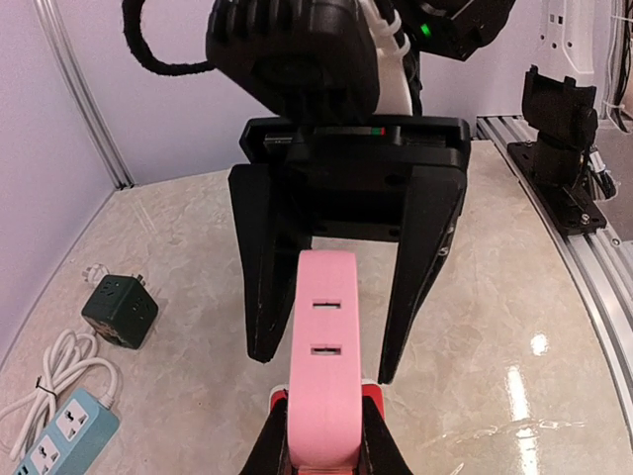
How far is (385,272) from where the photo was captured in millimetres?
343

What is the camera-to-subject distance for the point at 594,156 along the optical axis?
381 mm

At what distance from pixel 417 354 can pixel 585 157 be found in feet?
1.056

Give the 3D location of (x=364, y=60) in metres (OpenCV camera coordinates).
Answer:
(0.012, -0.045, 0.080)

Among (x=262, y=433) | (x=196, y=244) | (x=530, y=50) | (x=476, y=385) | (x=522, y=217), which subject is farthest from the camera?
(x=530, y=50)

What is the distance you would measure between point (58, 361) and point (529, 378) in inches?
18.17

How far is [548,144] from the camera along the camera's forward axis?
34.5cm

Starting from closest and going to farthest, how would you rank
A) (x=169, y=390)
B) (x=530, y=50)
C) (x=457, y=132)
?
(x=457, y=132)
(x=169, y=390)
(x=530, y=50)

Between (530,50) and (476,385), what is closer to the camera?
(476,385)

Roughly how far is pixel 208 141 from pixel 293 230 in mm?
552

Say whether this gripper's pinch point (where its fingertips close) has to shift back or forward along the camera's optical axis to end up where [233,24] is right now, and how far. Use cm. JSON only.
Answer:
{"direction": "back", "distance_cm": 2.9}

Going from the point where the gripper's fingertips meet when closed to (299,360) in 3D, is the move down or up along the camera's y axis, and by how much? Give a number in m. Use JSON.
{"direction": "up", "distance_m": 0.023}

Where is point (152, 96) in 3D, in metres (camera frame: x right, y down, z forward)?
(-0.312, -0.269, 0.576)

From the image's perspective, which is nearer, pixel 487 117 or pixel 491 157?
pixel 491 157

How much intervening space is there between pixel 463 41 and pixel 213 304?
1.071 ft

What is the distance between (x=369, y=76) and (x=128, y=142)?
0.714 m

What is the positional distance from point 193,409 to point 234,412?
4.0 centimetres

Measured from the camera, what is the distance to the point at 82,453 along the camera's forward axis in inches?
8.66

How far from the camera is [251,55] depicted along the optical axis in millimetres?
72

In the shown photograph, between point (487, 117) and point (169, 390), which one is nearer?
point (169, 390)

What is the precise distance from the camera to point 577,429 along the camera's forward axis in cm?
18.3

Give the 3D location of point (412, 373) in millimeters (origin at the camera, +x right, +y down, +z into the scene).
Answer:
(76, 108, 257)

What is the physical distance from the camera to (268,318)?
13.9 cm

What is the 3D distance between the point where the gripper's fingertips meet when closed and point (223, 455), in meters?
0.196

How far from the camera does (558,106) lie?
0.969 ft

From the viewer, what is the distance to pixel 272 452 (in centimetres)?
6.6

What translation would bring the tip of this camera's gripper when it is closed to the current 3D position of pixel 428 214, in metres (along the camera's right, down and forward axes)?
(0.038, -0.059, 0.024)
